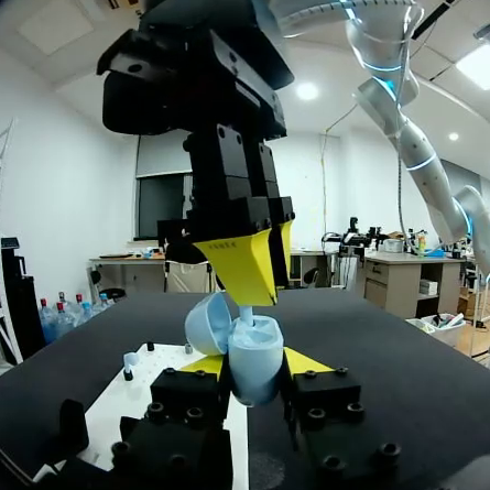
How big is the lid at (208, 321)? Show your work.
True span ≈ 2.8 cm
Edge pixels: (208, 295), (208, 355)
Apparent span = 355 - 295 = 60 px
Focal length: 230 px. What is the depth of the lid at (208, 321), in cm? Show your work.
Depth = focal length · true span / apparent span = 230 · 2.8 / 60 = 10.7 cm
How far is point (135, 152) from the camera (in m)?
2.768
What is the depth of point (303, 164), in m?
2.826
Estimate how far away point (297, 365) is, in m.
0.092
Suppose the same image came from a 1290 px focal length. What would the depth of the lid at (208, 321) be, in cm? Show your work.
Depth = focal length · true span / apparent span = 1290 · 2.8 / 60 = 60.2 cm
